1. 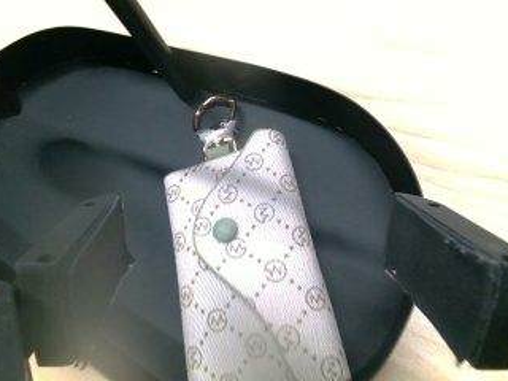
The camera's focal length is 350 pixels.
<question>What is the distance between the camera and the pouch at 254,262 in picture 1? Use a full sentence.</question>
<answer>The estimated depth of the pouch at 254,262 in picture 1 from the camera is 142 millimeters.</answer>
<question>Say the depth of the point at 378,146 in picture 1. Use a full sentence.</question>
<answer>The range from the camera to the point at 378,146 in picture 1 is 158 millimeters.</answer>
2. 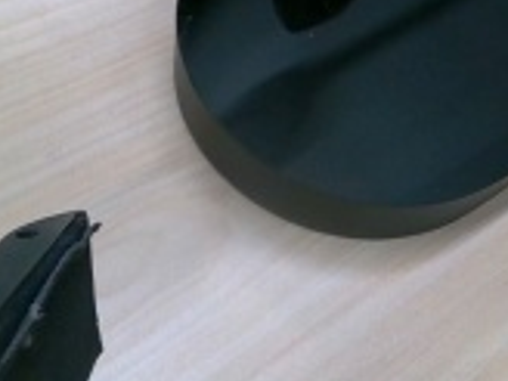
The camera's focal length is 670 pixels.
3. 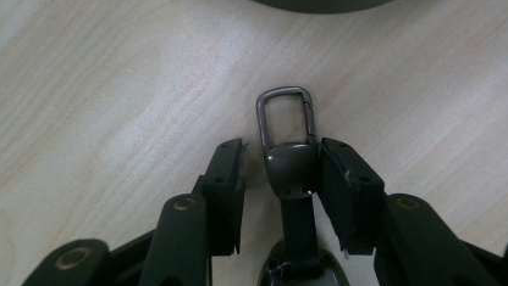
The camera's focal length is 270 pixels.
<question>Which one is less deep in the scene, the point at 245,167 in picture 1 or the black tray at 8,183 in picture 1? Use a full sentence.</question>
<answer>Of the point at 245,167 in picture 1 and the black tray at 8,183 in picture 1, the one in front from the camera's view is the point at 245,167 in picture 1.</answer>
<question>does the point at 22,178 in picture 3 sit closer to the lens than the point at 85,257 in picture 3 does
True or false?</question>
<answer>false</answer>
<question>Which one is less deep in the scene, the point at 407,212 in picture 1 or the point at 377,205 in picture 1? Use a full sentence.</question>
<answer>From the camera's viewpoint, the closer of the point at 407,212 in picture 1 and the point at 377,205 in picture 1 is the point at 407,212 in picture 1.</answer>
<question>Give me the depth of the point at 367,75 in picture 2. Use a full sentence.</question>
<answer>In camera coordinates, the point at 367,75 in picture 2 has a depth of 286 millimeters.</answer>
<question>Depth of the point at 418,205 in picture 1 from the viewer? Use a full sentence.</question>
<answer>Judging by eye, the point at 418,205 in picture 1 is 92 millimeters from the camera.</answer>
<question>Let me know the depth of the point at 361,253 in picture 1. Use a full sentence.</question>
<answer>The range from the camera to the point at 361,253 in picture 1 is 156 millimeters.</answer>
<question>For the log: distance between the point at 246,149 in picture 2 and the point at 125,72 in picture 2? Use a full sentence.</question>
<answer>As the crow flies, the point at 246,149 in picture 2 to the point at 125,72 in picture 2 is 73 millimeters.</answer>
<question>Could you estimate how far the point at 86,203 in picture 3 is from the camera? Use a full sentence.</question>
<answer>The camera sees the point at 86,203 in picture 3 at a depth of 111 millimeters.</answer>
